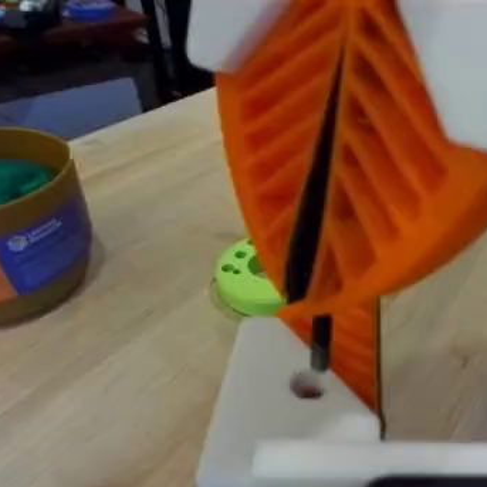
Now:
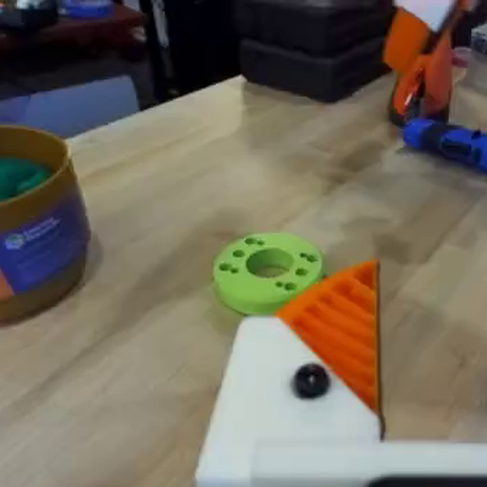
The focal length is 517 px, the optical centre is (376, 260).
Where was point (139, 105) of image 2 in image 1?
[142, 107]
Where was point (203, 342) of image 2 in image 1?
[205, 343]
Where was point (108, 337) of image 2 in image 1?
[111, 338]
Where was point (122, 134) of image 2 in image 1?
[125, 135]
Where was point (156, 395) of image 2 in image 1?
[159, 396]
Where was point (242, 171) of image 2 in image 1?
hidden
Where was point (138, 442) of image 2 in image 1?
[141, 442]
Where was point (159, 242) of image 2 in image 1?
[162, 243]
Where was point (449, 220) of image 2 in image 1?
hidden
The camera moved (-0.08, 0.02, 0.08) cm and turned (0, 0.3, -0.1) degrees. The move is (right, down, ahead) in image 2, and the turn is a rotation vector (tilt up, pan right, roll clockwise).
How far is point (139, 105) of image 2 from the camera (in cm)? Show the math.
Same point in image 1: (142, 107)
Lens distortion: small
Corrected for the turn = (142, 107) rotated by (0, -0.3, 0.1) degrees = (139, 106)
Disparity in y = 106 − 105 = 1 px, too small to triangulate
Depth ≈ 159.3 cm
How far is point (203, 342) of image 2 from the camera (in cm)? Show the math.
Same point in image 1: (205, 343)
Lens distortion: small
Corrected for the turn = (205, 343) rotated by (0, -0.3, 0.1) degrees = (202, 343)
Disparity in x = 202 − 203 = -1 px, too small to triangulate
Depth ≈ 37.3 cm
